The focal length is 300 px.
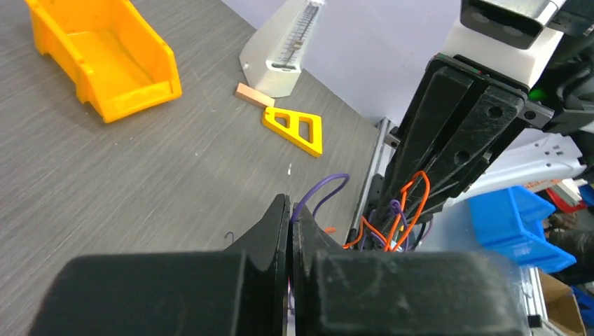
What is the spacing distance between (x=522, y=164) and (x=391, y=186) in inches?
14.21

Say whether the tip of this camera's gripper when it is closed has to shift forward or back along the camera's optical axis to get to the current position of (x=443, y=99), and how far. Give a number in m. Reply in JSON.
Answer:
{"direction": "forward", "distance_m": 0.042}

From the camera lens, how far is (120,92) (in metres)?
0.447

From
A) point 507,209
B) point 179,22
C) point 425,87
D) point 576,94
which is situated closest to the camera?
point 425,87

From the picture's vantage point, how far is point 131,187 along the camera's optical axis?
15.49 inches

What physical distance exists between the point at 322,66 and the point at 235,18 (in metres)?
0.233

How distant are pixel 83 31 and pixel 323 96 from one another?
1.520ft

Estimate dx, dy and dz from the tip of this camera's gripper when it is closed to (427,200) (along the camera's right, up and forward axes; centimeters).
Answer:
(10.5, -0.6, 8.7)

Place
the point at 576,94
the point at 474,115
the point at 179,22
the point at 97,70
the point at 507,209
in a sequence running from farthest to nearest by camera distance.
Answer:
1. the point at 507,209
2. the point at 179,22
3. the point at 97,70
4. the point at 576,94
5. the point at 474,115

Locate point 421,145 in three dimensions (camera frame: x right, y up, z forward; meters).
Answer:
(0.084, 0.016, 0.204)

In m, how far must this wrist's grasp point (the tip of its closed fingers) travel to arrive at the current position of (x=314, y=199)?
0.400

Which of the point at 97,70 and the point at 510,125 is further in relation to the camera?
the point at 97,70

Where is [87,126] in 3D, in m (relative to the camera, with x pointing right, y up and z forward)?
(-0.280, 0.057, 0.401)

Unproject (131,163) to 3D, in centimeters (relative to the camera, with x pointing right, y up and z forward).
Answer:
(-22.5, 0.7, 40.8)

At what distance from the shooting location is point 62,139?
37.7 cm

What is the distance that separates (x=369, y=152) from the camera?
69.8cm

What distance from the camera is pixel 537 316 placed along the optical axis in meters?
0.719

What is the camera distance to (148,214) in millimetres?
389

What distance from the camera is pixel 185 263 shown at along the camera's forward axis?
33mm

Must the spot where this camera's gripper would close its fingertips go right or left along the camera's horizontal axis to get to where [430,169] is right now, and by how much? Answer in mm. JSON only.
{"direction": "right", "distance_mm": 92}

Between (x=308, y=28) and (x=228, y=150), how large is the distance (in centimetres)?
25.0

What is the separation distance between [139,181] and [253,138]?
0.204 metres

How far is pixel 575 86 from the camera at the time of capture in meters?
0.254

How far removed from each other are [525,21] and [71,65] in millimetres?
459

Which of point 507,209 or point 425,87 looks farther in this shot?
point 507,209

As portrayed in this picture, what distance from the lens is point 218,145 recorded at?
1.620ft

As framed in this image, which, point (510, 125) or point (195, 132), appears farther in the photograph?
point (195, 132)
